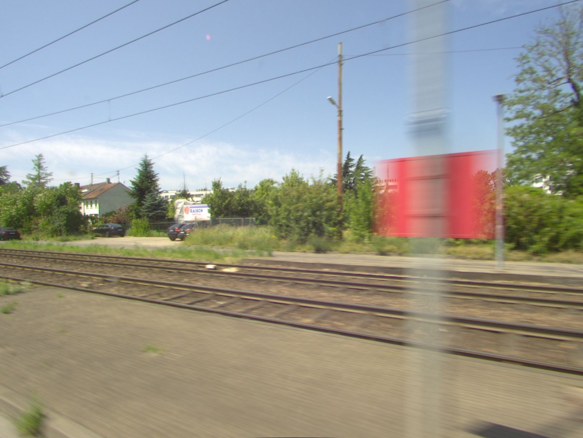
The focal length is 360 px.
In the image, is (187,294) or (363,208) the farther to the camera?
(363,208)

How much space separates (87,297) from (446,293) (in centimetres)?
702

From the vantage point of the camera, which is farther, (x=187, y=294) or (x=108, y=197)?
(x=108, y=197)

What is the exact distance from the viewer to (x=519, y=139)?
24.7 metres

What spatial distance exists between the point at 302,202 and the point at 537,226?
11.6 m

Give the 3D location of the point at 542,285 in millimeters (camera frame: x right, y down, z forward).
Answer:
(5752, 1463, 8140)

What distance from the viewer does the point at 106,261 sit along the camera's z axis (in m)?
15.5

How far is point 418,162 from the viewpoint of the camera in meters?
1.93

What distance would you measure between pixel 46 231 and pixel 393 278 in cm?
4016

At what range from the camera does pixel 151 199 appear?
42618mm

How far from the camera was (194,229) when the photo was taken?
26687 mm

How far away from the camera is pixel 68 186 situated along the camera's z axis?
129 ft

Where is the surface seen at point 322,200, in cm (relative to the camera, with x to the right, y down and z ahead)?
(178, -98, 2043)

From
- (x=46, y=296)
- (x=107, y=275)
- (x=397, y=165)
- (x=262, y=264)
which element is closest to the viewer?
(x=397, y=165)

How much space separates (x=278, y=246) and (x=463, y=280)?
1279 centimetres

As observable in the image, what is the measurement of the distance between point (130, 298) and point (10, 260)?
1337cm

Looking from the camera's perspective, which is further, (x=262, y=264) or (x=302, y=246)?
(x=302, y=246)

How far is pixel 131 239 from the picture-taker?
3371 centimetres

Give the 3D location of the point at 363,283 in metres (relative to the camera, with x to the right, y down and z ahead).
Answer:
(1.90, 1.62, 9.37)

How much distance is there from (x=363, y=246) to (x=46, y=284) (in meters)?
14.2

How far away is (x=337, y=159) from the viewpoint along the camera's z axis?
2087cm

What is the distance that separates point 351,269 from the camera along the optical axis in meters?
10.7

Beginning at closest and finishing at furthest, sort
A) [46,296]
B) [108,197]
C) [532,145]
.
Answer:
1. [46,296]
2. [532,145]
3. [108,197]
